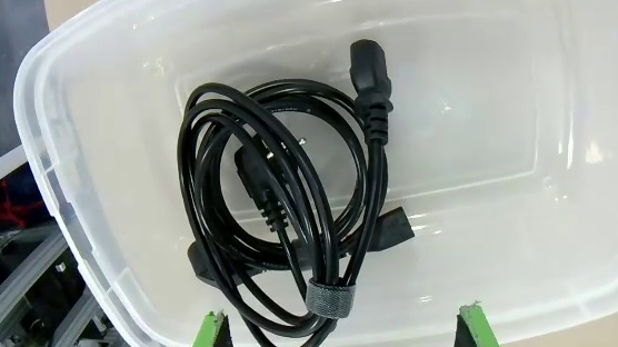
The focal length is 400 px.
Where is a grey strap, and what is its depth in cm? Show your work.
Location: (329, 301)
Opposite edges: (305, 296), (353, 303)
Apparent span = sqrt((353 - 305)^2 + (303 - 296)^2) = 49 px
True span ≈ 2.1 cm
Depth = focal length * true span / apparent span = 400 * 2.1 / 49 = 17.1 cm
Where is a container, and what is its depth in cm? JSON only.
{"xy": [539, 56], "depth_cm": 23.1}
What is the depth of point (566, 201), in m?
0.262
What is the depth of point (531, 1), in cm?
21.1
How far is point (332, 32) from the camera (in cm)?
23.1
